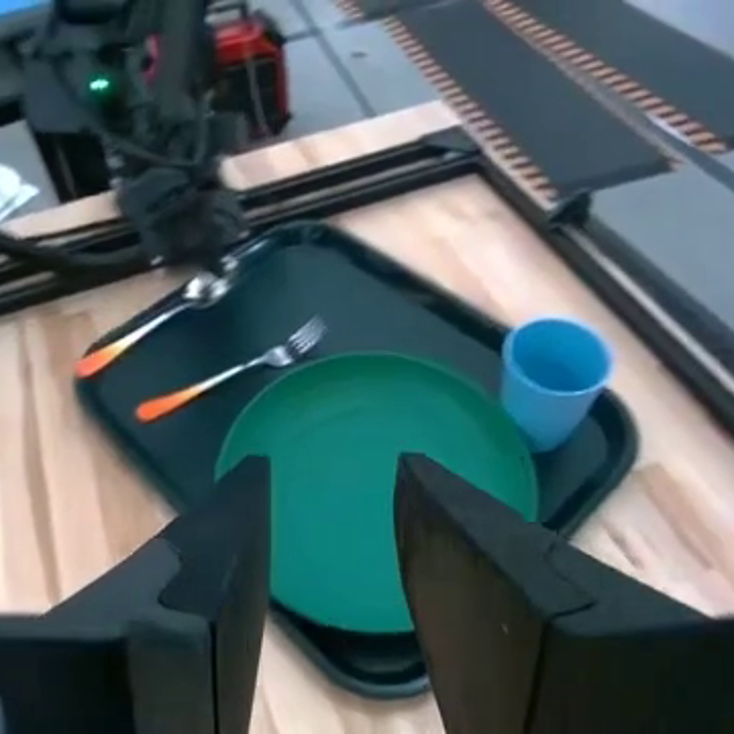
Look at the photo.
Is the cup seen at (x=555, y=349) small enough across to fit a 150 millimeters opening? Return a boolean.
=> True
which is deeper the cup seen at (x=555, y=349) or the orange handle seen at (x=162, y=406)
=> The orange handle.
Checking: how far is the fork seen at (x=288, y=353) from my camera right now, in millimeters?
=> 681 millimeters.
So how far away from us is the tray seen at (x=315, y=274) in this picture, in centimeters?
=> 76.0 centimeters.
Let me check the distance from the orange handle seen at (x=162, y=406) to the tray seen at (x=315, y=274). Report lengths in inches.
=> 9.5 inches.
